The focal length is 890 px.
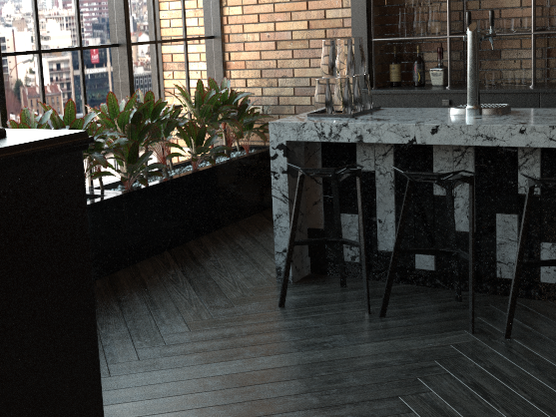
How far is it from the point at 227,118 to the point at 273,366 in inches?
115

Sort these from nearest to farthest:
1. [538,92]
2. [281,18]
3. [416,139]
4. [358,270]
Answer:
[416,139] → [358,270] → [538,92] → [281,18]

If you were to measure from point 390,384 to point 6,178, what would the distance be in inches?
74.0

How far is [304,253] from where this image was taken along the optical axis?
505 centimetres

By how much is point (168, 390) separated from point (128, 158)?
86.6 inches

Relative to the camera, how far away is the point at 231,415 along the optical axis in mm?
3334

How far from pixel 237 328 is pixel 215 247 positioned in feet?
5.12

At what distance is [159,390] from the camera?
141 inches

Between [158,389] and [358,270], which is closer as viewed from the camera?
[158,389]

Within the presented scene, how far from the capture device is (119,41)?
603 cm

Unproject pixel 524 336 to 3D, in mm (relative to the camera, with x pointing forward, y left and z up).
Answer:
(4051, -1079, -561)

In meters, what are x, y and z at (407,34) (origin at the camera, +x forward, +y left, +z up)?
(6.52, -0.94, 1.27)

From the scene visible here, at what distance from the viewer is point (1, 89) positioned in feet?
16.5

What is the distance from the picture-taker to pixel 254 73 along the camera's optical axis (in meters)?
7.00

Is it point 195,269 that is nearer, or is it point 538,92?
point 195,269

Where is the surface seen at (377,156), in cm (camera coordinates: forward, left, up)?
(476, -53, 28)

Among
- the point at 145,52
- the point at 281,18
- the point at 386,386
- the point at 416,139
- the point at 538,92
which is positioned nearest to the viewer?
the point at 386,386

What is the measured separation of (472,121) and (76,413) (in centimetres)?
256

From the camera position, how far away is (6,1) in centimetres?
511

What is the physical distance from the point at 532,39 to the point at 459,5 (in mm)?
680

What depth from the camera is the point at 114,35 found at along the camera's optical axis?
6.00 metres

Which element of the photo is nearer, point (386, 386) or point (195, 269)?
point (386, 386)

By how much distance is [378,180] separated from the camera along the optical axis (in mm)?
4784
